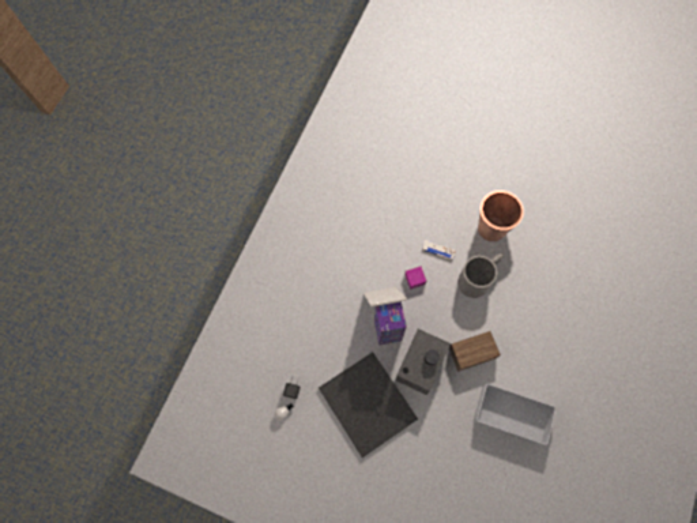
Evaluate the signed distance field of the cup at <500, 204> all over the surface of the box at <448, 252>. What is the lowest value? 7 centimetres.
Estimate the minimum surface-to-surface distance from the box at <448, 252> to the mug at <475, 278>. 3 centimetres.
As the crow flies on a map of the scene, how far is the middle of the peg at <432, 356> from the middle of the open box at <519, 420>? 19 centimetres.
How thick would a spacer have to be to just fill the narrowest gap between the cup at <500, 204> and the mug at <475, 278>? 4 centimetres.
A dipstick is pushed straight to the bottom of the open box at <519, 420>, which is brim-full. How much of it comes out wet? 4 centimetres.
